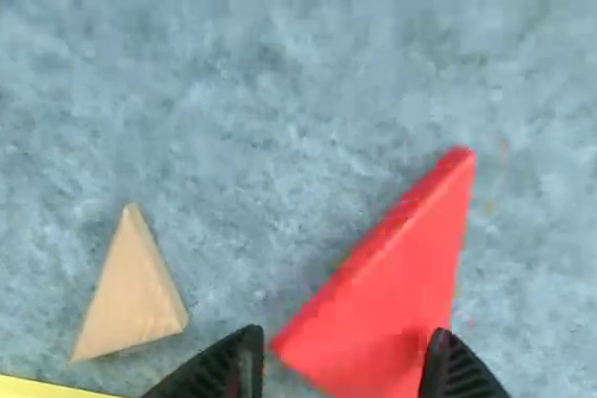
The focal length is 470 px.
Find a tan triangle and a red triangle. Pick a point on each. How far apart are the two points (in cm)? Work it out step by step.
Tan triangle: pixel (137, 308), depth ~ 12.2 cm
Red triangle: pixel (355, 340), depth ~ 11.6 cm
Gap across the image ~ 5.6 cm
Depth gap = 12.2 - 11.6 = 0.6 cm
Straight-line distance = sqrt(gap across the image**2 + depth gap**2) = sqrt(5.6**2 + 0.6**2) = 5.6 cm
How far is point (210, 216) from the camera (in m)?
0.122
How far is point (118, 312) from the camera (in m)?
0.123
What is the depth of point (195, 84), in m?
0.109
